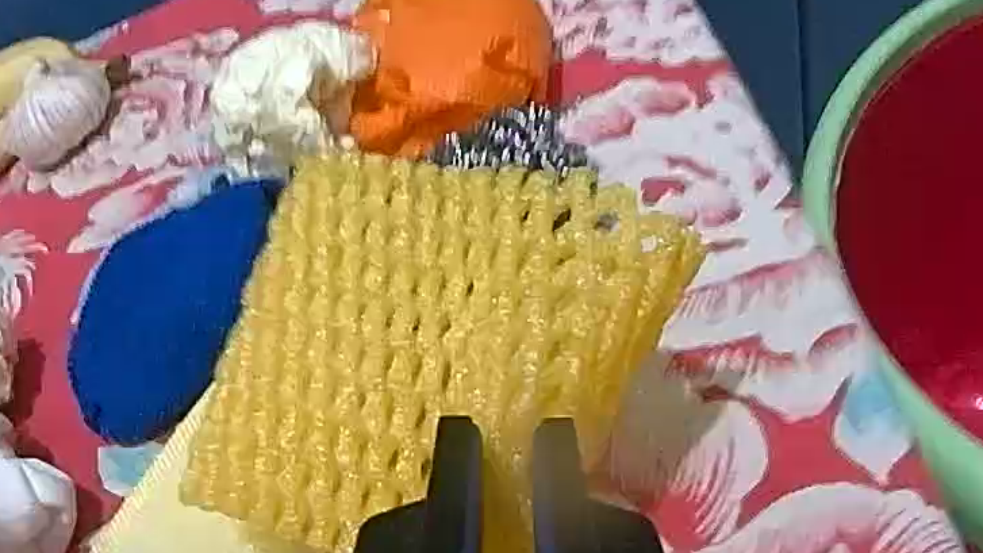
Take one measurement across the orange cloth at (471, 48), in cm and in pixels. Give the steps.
True size ≈ 5.7 cm
Edges: (375, 45), (552, 52)
Size in the image = sqrt((552 - 375)^2 + (52 - 45)^2) = 177 px
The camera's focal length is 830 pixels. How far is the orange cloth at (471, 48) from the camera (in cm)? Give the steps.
Distance from the camera = focal length * true size / size in the image = 830 * 5.7 / 177 = 26.7 cm
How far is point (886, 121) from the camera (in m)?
0.279
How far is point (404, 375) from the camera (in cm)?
13.8
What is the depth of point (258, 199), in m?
0.221
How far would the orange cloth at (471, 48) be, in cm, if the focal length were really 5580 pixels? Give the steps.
Distance from the camera = focal length * true size / size in the image = 5580 * 5.7 / 177 = 179.7 cm
